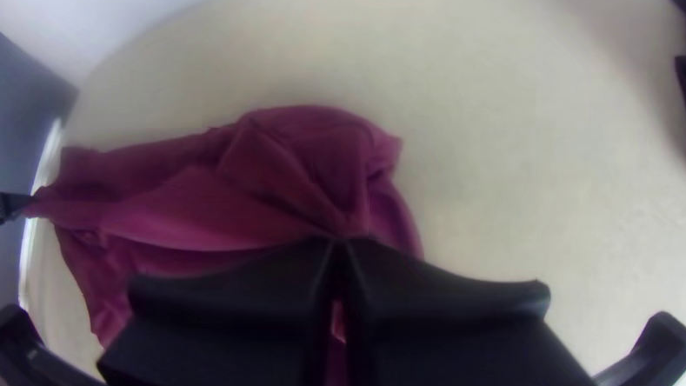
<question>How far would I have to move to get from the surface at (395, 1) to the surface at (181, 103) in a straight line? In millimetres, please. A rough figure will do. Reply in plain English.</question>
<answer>The distance from the surface at (395, 1) to the surface at (181, 103) is 200 millimetres.</answer>
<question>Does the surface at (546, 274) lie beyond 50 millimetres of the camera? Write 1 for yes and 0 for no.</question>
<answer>1</answer>
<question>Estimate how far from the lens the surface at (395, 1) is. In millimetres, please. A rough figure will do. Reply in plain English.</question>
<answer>Seen from the camera, the surface at (395, 1) lies at a depth of 173 millimetres.</answer>
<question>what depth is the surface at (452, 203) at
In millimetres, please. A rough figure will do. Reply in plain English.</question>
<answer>The camera's distance to the surface at (452, 203) comes out to 126 millimetres.</answer>
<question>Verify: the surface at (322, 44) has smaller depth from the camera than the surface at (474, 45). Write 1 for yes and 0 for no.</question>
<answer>0</answer>
